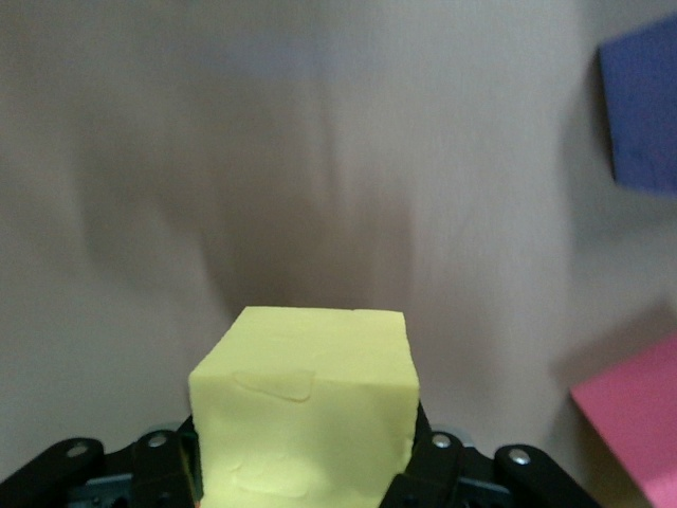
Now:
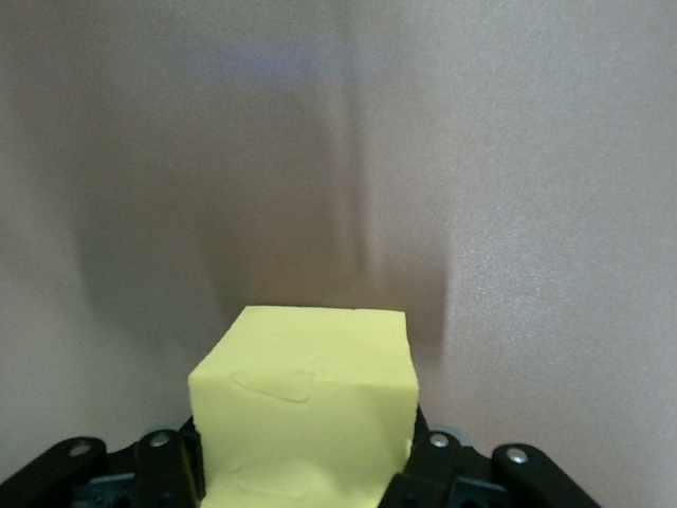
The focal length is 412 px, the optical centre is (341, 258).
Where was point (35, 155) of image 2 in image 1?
out of view
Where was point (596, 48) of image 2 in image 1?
[432, 162]
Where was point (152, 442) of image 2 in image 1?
on the gripper
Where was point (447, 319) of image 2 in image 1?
hidden
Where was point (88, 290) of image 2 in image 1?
[45, 335]
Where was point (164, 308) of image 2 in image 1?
[109, 349]
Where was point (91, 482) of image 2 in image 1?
on the gripper
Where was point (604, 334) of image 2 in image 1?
[450, 369]
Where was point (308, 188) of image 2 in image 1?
[219, 260]
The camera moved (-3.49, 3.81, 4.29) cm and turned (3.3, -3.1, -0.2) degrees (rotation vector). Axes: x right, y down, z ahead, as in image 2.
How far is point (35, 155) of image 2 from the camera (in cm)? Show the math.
Same point in image 1: out of view, so can't triangulate
Depth by eye ~ 16.1 cm
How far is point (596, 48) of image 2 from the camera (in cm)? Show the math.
Same point in image 1: (432, 162)
Lens distortion: small
With the camera's turn undone = (432, 162) rotated by (-3.3, 3.1, 0.2) degrees = (455, 186)
Parallax in x = 455 - 596 = -141 px
Pixels from centre = 455 - 341 = 114 px
Depth = (focal length * move right - pixels from centre * move ahead) / parallax = (412 * (-3.49) - 114 * 4.29) / (-141) = (-1437.88 - 489.06) / (-141) = -1926.94 / (-141) = 13.7 cm
